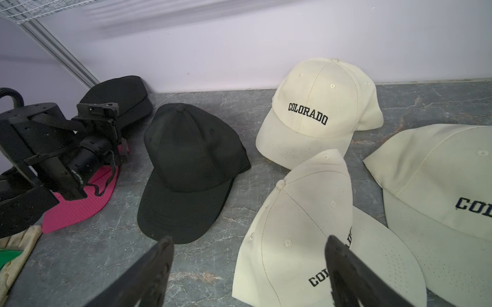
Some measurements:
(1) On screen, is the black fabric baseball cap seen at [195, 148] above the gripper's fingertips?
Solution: yes
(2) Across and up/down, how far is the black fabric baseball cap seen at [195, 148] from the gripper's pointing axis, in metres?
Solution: left 0.085; down 0.035
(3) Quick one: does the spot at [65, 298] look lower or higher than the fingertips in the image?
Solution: lower
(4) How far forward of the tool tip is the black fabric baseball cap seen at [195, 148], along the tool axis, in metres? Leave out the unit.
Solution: 0.186
